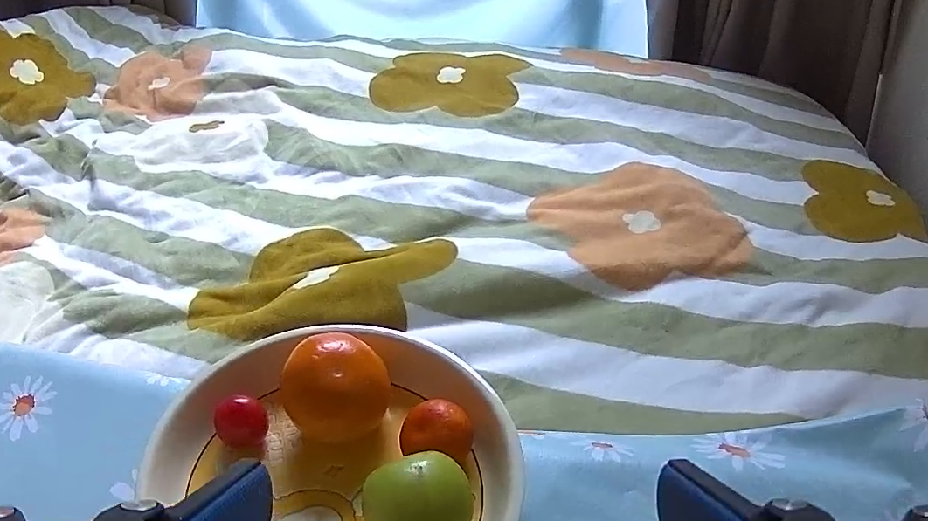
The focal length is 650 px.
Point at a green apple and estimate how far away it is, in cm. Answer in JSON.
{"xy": [419, 503], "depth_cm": 28.5}
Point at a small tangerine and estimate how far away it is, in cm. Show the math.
Position in the image: (438, 427)
Edge pixels: (403, 423), (474, 433)
Apparent span = √((474 - 403)² + (433 - 423)²) = 72 px
Real span ≈ 3.7 cm
Distance from the camera = focal length × real span / apparent span = 650 × 3.7 / 72 = 33.4 cm
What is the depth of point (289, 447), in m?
0.355
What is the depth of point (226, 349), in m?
0.642
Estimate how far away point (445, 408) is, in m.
0.334
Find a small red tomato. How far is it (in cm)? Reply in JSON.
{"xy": [239, 420], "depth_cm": 33.9}
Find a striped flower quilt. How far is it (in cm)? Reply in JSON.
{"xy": [453, 168], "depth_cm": 90.1}
